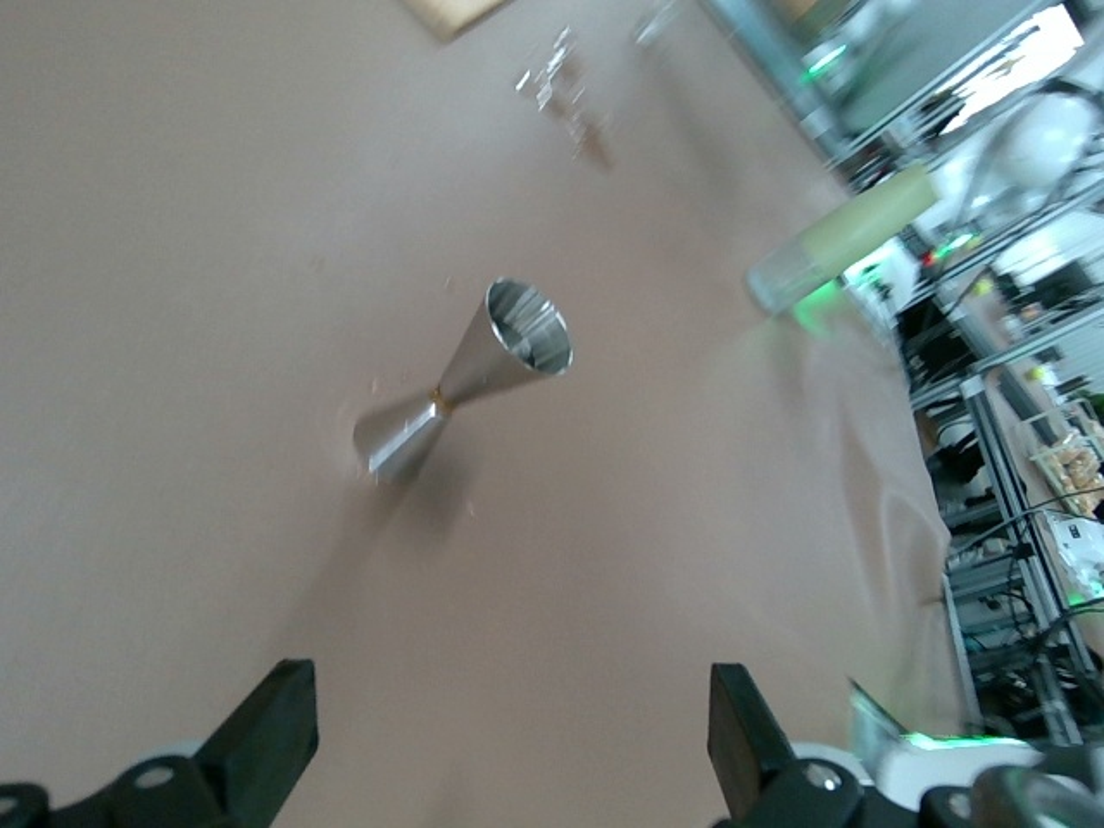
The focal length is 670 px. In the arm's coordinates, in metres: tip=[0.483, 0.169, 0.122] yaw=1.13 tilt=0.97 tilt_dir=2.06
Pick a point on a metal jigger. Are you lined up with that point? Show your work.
Metal jigger: pixel (514, 344)
Going straight down, the gripper lands at: (292, 756)
Offset right in the picture ≈ 0.026 m
Offset up in the picture ≈ 0.154 m
Picture right, in the arm's axes = (cos(yaw), sin(yaw)) = (cos(1.13), sin(1.13)) = (0.427, 0.904)
Picture up, in the arm's axes = (-sin(yaw), cos(yaw)) = (-0.904, 0.427)
Move = offset right × picture right + offset up × picture up = 0.026 × (0.427, 0.904) + 0.154 × (-0.904, 0.427) = (-0.128, 0.089) m
New position = tip + move = (0.483, 0.169) + (-0.128, 0.089) = (0.355, 0.258) m
Distance to move = √((-0.128)² + 0.089²) = 0.156 m
Lined up (within 0.02 m)? 0.156 ≥ 0.02, so no
